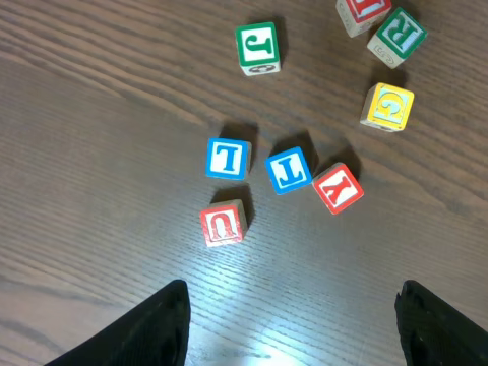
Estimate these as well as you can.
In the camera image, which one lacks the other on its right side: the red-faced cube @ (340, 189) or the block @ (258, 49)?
the red-faced cube
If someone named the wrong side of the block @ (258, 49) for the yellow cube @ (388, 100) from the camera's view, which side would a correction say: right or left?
right
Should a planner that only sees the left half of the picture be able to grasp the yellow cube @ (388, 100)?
no
